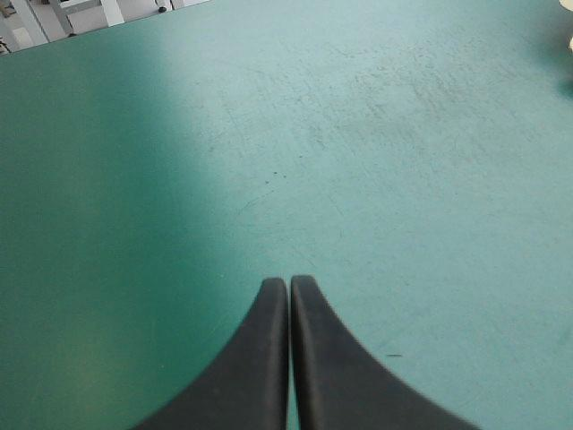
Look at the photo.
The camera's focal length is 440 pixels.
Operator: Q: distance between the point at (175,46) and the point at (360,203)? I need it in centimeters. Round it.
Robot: Approx. 38 cm.
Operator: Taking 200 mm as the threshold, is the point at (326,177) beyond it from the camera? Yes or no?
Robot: Yes.
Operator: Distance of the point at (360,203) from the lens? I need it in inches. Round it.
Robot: Approx. 14 in.
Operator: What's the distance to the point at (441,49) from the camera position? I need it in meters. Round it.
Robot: Approx. 0.52 m.
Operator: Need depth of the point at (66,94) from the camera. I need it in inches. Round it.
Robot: Approx. 21 in.
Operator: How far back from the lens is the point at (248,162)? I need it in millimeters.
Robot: Approx. 416 mm.
